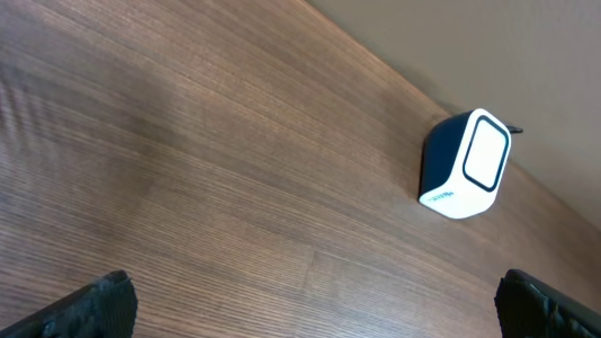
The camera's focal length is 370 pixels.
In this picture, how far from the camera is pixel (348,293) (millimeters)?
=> 372 millimeters
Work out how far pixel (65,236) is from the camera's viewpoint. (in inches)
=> 10.2 inches
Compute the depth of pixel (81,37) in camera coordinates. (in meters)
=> 0.295 meters
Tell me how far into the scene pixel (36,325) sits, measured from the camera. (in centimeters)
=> 6.8 centimeters
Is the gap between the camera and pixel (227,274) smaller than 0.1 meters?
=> no
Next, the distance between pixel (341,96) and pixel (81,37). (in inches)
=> 10.5 inches
